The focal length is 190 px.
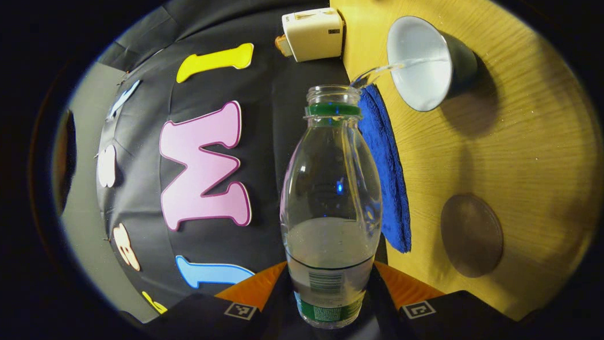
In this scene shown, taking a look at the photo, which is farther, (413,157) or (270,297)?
(413,157)

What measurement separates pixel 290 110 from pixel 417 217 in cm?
39.8

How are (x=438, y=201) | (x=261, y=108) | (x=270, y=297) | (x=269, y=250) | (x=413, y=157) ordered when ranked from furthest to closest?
(x=261, y=108)
(x=269, y=250)
(x=413, y=157)
(x=438, y=201)
(x=270, y=297)

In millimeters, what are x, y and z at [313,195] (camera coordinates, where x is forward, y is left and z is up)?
(88, -5, -14)

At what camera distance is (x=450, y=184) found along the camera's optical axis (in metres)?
0.13

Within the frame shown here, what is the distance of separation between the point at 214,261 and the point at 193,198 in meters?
0.20

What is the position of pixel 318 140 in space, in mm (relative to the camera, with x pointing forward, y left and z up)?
(92, -8, 17)

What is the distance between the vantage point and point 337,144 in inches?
3.52

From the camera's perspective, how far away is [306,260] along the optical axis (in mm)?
89

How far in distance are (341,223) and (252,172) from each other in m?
0.37

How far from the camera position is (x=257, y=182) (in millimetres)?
421

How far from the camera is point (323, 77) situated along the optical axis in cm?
47.5

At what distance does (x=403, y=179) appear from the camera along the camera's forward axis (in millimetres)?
242

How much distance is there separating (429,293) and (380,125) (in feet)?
0.89

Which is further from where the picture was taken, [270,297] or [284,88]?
[284,88]

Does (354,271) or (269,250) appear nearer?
(354,271)

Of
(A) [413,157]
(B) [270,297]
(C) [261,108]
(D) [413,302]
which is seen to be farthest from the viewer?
(C) [261,108]

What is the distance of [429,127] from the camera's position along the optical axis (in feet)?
0.50

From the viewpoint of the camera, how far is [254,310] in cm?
6.3

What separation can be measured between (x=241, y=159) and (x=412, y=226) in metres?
0.39

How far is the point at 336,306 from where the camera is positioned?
92 millimetres

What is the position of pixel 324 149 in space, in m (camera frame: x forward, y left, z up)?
(0.090, -0.011, 0.012)

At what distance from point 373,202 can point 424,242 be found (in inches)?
7.63
